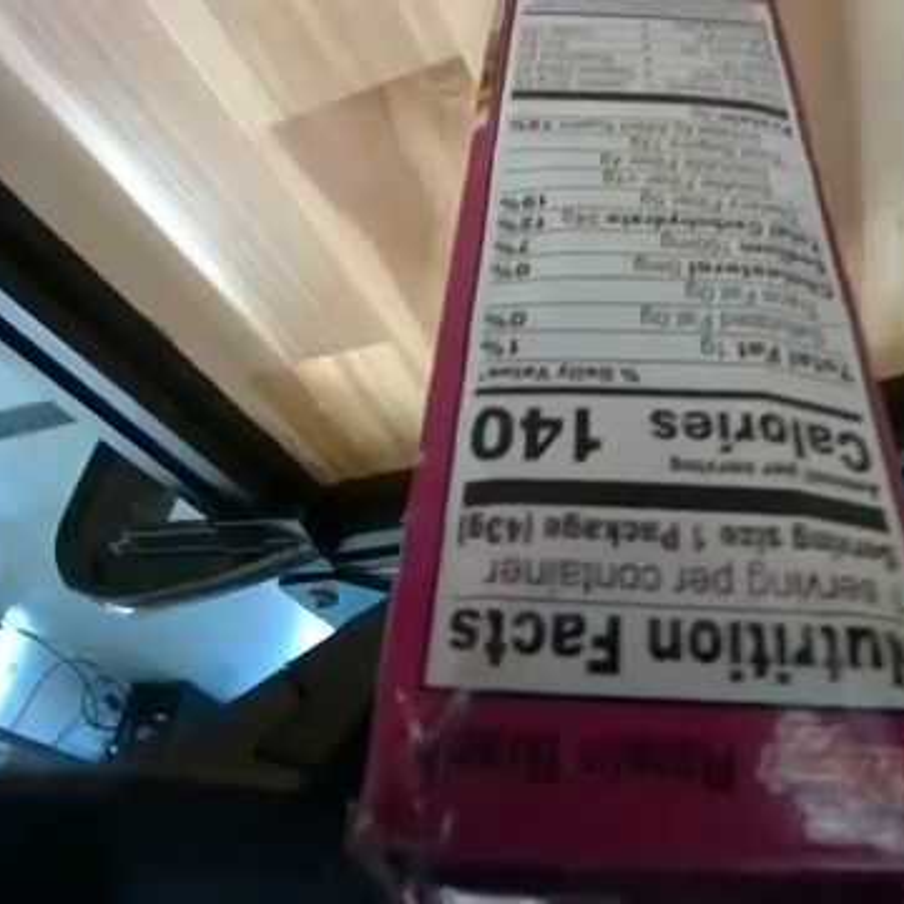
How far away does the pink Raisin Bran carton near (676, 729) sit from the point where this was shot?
approx. 51 millimetres
